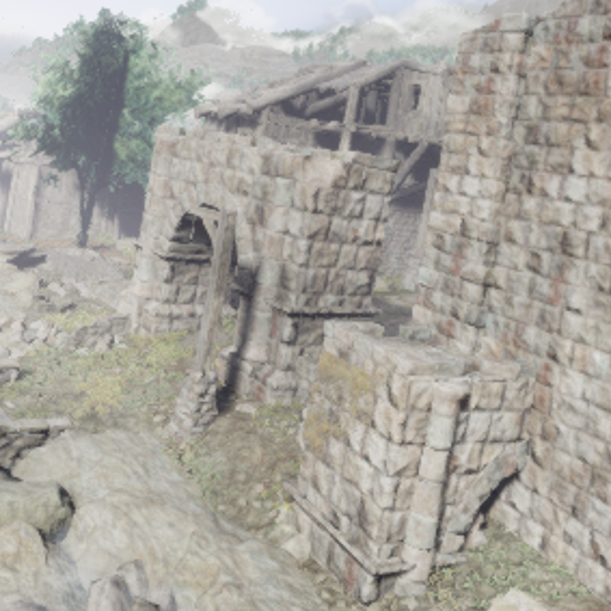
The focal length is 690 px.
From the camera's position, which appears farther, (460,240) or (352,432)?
(460,240)

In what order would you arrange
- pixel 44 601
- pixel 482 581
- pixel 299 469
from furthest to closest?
pixel 299 469, pixel 482 581, pixel 44 601

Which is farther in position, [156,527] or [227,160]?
[227,160]

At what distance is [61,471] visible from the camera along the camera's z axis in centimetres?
1358

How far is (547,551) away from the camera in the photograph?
1211cm

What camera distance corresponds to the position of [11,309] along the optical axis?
23.0 metres

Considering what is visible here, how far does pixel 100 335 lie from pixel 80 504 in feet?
27.0

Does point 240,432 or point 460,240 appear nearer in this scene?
point 460,240

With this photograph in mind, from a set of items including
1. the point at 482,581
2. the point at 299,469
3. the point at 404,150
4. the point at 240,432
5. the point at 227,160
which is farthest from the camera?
the point at 404,150

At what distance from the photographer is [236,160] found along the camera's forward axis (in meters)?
17.8

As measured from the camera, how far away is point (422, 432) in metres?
11.1

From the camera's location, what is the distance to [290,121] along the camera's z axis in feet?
95.6

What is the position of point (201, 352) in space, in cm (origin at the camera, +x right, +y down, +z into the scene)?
(-236, 96, 1523)

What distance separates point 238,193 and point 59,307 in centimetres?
891

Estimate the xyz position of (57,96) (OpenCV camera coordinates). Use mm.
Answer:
(-12064, -10139, 30903)

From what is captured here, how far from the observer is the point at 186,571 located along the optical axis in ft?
38.2

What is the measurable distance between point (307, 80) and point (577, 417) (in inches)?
832

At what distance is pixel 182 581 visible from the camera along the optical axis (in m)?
11.7

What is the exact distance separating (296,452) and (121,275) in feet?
53.7

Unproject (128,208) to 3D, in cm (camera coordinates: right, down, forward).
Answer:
(-1137, -622, 4229)

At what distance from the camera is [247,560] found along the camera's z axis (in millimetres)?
12014

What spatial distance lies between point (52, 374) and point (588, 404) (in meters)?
12.7

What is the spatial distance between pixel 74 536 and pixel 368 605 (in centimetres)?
502
